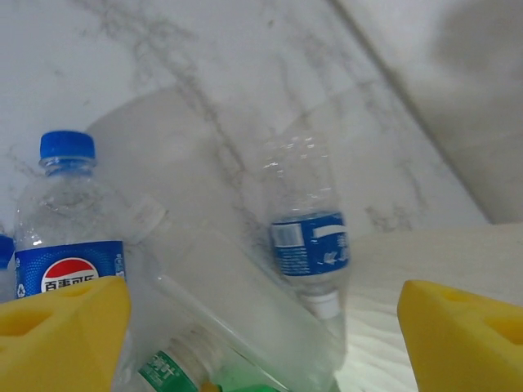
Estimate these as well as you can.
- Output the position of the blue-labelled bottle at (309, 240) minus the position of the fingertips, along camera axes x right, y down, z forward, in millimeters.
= (38, 7, 160)
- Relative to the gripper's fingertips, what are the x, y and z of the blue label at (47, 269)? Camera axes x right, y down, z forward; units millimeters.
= (-110, 9, 67)
